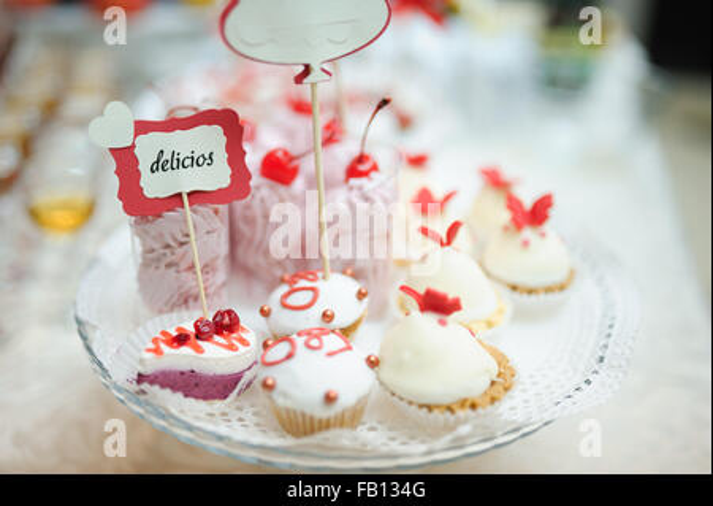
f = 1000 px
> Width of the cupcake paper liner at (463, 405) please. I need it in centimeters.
about 6 centimeters
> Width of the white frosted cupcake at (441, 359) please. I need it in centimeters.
about 7 centimeters
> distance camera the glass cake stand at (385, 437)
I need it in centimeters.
about 52 centimeters
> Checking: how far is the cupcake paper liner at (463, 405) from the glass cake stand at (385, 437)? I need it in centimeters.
about 4 centimeters
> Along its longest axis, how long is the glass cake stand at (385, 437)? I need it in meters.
about 0.28 meters
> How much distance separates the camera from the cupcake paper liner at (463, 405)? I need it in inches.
about 20 inches
